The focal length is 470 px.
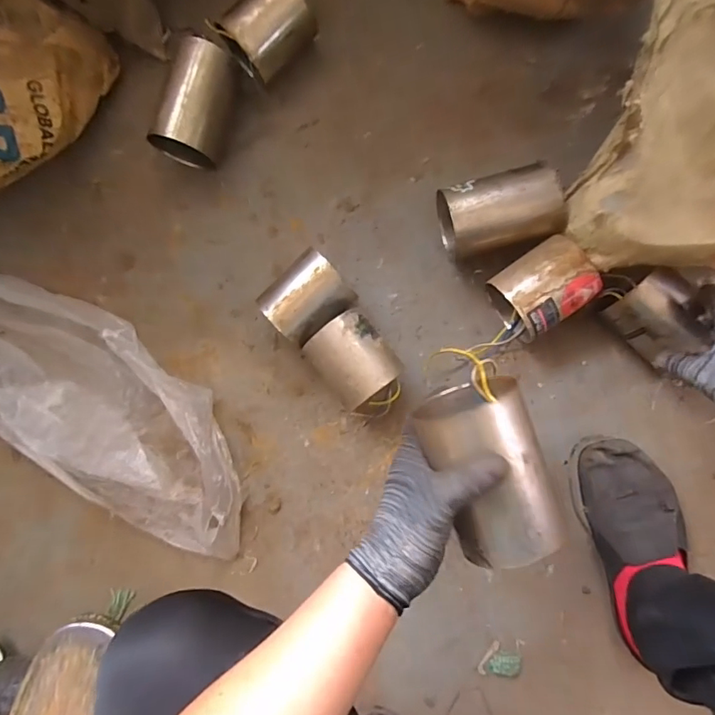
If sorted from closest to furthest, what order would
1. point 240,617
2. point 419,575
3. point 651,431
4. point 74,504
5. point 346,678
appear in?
1. point 346,678
2. point 419,575
3. point 240,617
4. point 651,431
5. point 74,504

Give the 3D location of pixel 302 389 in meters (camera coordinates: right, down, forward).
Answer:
(-0.077, 0.045, 0.661)

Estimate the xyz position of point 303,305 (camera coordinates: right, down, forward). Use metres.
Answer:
(-0.066, -0.063, 0.573)

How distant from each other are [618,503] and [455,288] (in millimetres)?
332

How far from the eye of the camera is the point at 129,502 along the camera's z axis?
0.667 meters

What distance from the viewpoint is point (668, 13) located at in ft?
1.218

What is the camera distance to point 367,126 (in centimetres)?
65.4

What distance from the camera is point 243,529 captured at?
25.95 inches

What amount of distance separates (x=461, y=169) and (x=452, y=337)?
0.236m

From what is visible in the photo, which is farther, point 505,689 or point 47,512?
point 47,512

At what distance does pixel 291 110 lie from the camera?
2.181 ft

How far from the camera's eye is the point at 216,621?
400 millimetres

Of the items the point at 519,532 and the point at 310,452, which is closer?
the point at 519,532

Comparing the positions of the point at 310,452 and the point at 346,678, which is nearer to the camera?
the point at 346,678

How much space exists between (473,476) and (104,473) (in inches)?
20.19

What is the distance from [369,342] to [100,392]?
1.276 ft

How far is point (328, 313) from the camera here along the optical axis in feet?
1.961

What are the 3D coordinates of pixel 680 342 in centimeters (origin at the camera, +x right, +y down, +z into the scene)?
(37.1, -1.8, 53.9)

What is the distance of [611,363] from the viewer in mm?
617

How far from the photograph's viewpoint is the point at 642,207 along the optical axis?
454 mm

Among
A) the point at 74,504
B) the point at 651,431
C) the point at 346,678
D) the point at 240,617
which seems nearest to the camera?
the point at 346,678

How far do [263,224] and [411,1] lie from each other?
37.1cm

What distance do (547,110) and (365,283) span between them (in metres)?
0.340
